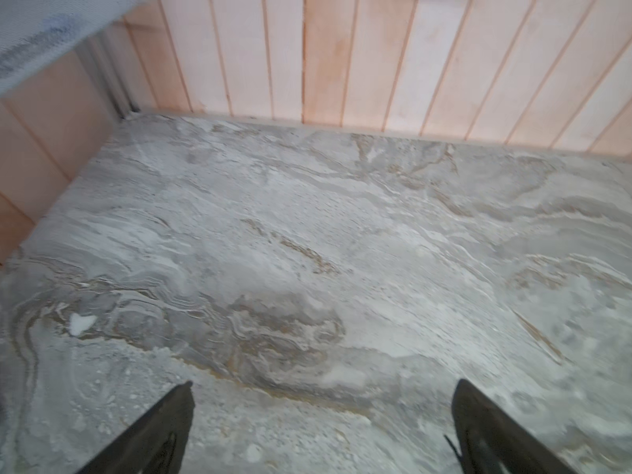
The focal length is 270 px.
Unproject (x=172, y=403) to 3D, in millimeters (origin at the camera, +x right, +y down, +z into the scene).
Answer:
(-45, 49, 83)

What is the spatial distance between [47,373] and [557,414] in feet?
1.298

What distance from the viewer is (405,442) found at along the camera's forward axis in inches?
7.40

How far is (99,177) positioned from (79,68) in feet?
0.507

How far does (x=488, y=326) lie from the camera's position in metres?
0.239

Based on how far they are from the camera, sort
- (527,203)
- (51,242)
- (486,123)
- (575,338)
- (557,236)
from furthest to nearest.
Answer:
(486,123), (527,203), (557,236), (51,242), (575,338)

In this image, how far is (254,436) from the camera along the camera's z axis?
0.187 metres

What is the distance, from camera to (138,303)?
240 mm

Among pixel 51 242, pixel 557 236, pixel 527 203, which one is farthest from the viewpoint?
pixel 527 203

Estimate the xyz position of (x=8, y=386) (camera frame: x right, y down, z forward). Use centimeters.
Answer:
(-22.8, 10.4, 19.9)

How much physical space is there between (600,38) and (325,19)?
1.116 feet

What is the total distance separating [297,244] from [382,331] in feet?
0.384

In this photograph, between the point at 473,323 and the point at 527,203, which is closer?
the point at 473,323

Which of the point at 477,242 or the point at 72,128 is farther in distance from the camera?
the point at 72,128

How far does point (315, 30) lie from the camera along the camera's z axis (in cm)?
34.5

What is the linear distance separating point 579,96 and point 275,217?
1.493ft

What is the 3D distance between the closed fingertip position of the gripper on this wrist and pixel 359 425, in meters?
0.129

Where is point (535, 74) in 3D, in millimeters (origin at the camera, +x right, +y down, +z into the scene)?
(298, -206, 357)

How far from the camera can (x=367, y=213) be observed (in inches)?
12.32

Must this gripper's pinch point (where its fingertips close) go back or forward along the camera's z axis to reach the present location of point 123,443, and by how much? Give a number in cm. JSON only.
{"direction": "back", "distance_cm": 2.6}

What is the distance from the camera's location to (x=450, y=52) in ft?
1.144

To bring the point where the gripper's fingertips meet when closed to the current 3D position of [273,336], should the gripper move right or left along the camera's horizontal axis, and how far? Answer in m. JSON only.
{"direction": "left", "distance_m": 0.039}

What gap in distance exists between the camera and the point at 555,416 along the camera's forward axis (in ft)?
0.657

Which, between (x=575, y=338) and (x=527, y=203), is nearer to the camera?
(x=575, y=338)

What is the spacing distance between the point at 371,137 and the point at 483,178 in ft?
0.540

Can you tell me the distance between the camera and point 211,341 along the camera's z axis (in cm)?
22.3

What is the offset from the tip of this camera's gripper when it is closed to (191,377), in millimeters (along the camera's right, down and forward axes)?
(-99, 50, 113)
